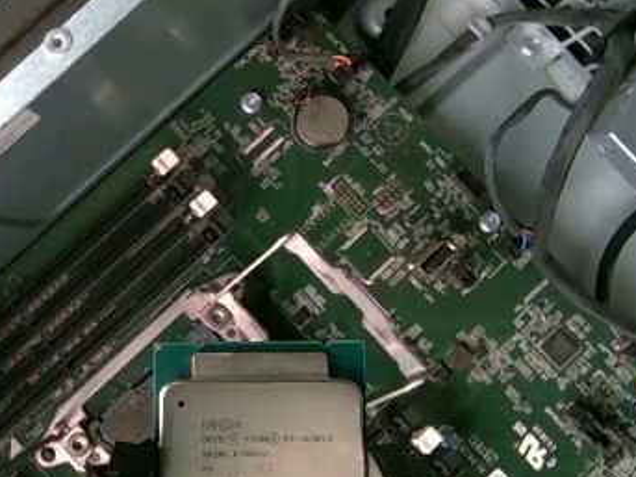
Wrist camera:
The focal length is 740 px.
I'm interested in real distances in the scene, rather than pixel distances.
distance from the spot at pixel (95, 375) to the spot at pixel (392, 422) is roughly 0.112 m
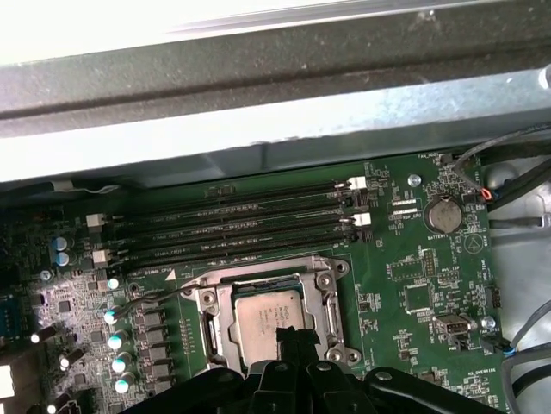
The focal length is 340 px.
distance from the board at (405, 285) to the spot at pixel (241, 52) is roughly 0.192 m
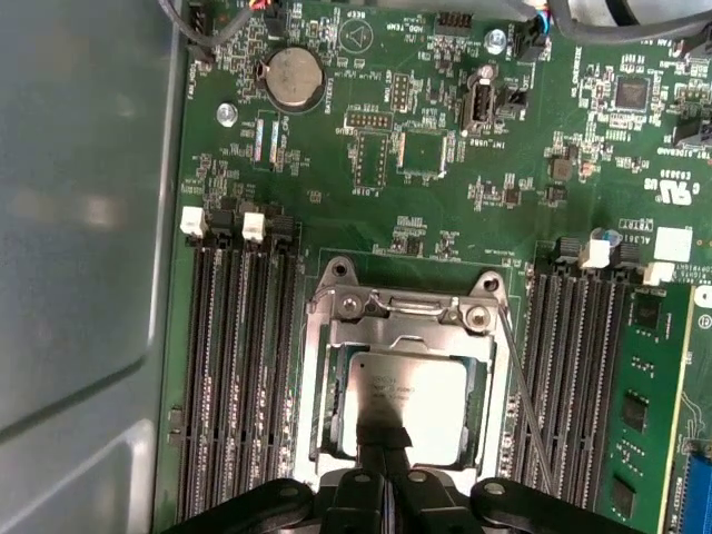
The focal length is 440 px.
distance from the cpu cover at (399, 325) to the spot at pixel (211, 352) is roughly 0.070 m
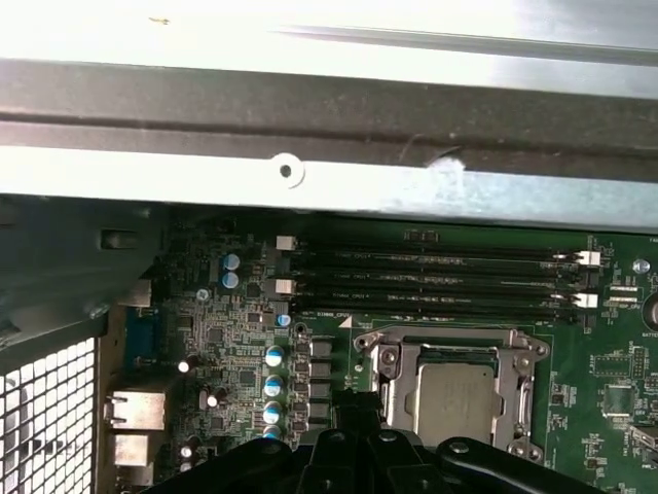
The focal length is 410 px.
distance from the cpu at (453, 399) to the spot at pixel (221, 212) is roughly 0.150 m
